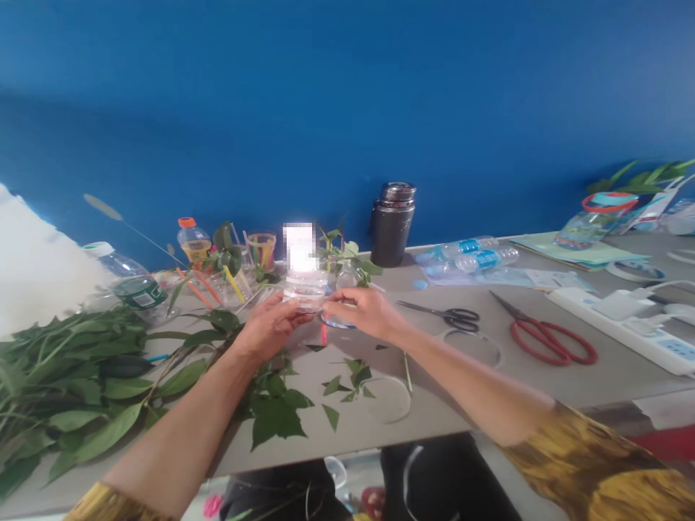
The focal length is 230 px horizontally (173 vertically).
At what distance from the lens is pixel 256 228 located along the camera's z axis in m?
0.50

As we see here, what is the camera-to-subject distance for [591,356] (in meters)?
0.41

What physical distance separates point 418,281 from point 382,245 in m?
0.14

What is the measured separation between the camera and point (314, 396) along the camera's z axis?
0.32 metres

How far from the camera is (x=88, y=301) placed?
0.40 metres

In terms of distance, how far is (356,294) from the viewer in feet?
1.10

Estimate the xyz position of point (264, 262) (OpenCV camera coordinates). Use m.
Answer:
(-0.204, 0.007, 0.539)

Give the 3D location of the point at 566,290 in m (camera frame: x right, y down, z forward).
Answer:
(0.427, 0.079, 0.511)

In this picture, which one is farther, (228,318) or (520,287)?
(520,287)

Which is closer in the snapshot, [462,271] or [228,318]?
[228,318]

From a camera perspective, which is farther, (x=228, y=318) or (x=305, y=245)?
(x=305, y=245)

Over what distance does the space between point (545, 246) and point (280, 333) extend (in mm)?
791

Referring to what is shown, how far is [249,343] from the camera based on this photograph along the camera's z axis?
283 mm

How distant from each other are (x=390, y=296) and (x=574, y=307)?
12.78 inches

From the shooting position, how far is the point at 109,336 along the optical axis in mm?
335

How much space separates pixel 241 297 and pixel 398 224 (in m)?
0.40

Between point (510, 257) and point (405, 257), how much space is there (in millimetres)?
236

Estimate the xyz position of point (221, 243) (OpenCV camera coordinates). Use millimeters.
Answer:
(-234, -43, 396)

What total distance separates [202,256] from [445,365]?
0.52 metres

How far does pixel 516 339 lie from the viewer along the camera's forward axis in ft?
1.39

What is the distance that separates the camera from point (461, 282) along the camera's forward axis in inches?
22.26
